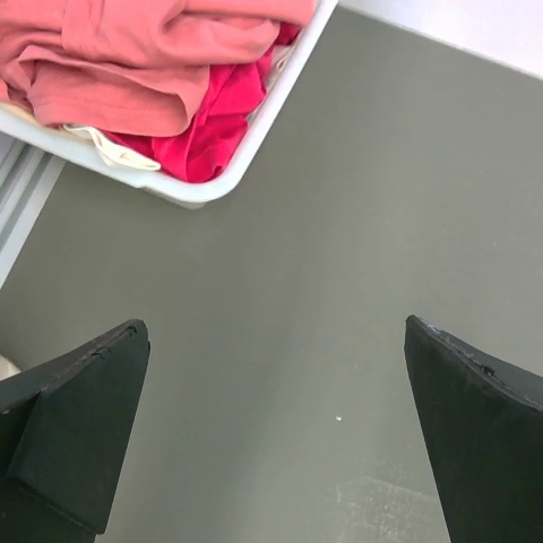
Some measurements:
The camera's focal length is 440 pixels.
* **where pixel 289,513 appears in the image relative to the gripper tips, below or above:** below
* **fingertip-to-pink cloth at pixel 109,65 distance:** 0.24 meters
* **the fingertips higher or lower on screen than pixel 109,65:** lower
